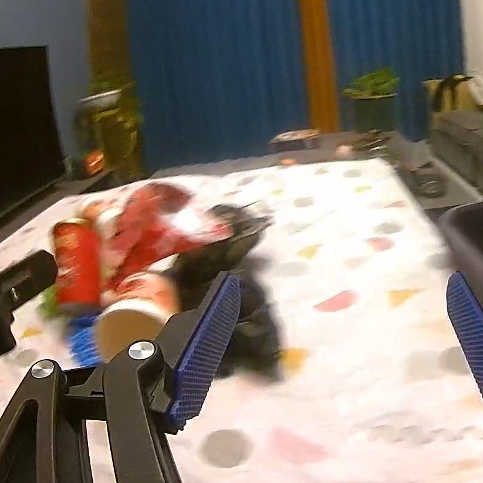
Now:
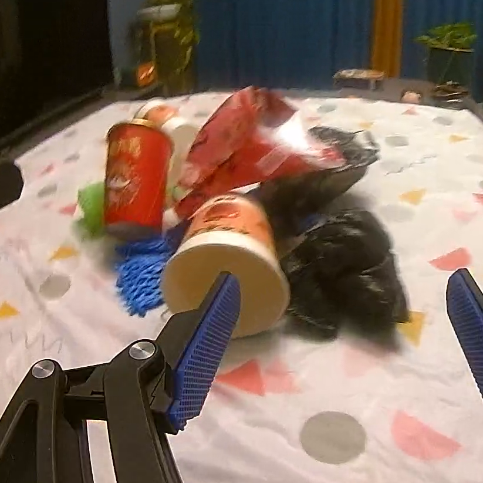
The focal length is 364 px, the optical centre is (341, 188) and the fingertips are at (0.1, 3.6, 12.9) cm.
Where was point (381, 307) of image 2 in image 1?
[253, 347]
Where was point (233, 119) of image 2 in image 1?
[140, 211]
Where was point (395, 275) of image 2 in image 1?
[270, 321]
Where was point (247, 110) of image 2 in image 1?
[147, 202]
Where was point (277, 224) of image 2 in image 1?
[185, 289]
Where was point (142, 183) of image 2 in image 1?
[82, 269]
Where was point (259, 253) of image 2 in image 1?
[156, 313]
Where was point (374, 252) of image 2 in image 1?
[249, 304]
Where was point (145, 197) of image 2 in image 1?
[85, 280]
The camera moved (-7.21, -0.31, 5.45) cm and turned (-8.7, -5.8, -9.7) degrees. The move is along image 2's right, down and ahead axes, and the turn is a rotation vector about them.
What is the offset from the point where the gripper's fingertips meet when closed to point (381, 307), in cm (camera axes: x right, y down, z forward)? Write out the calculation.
Same point in image 1: (253, 347)
Lens distortion: too large to triangulate
Depth by eye ≈ 20.3 cm
Right of the camera ≈ 2.3 cm
Down from the camera ≈ 6.9 cm
From the fingertips = (right, down, depth) - fingertips = (2.3, 6.9, 20.3) - (0.1, 3.6, 12.9) = (2.2, 3.3, 7.4) cm
Between the fingers? no
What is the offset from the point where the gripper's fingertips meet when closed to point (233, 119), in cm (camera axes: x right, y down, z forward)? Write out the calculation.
Same point in image 1: (140, 211)
Lens distortion: too large to triangulate
Depth by eye ≈ 24.5 cm
Right of the camera ≈ -7.6 cm
Down from the camera ≈ -4.9 cm
From the fingertips = (right, down, depth) - fingertips = (-7.6, -4.9, 24.5) - (0.1, 3.6, 12.9) = (-7.7, -8.5, 11.6) cm
Between the fingers? no
